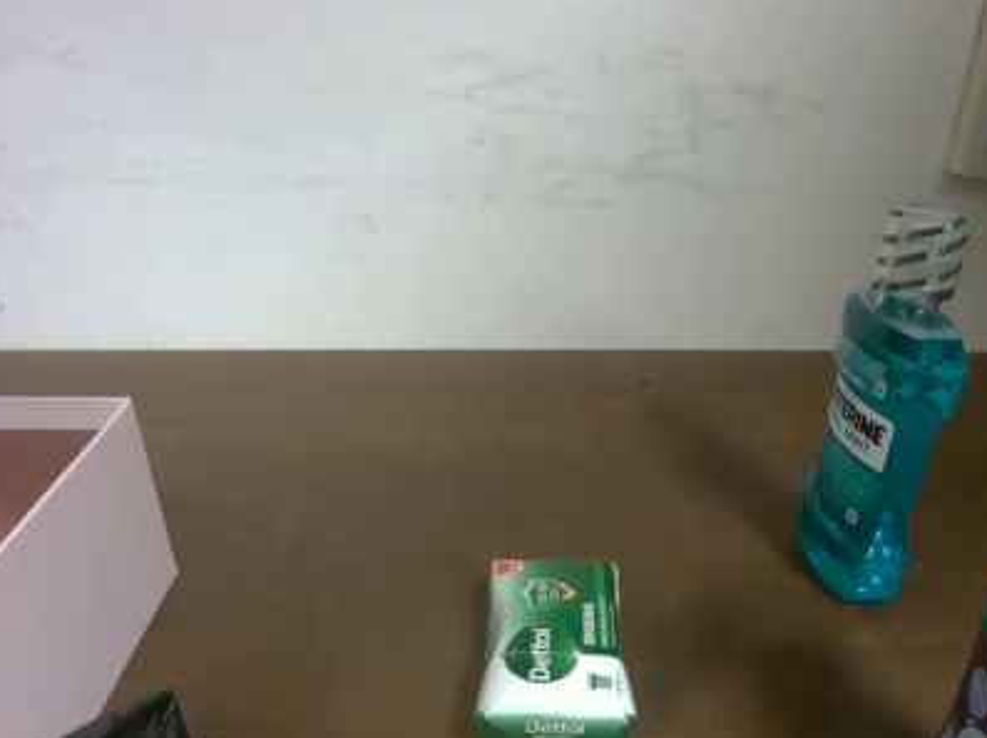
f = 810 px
Sweeping the teal mouthwash bottle at 901,351 away from the green soap packet at 553,692 means moving it which way in the image, right or left?
(A) right
(B) left
A
For a person facing the camera, which one is on their left, the teal mouthwash bottle at 901,351 or the green soap packet at 553,692?
(A) the teal mouthwash bottle
(B) the green soap packet
A
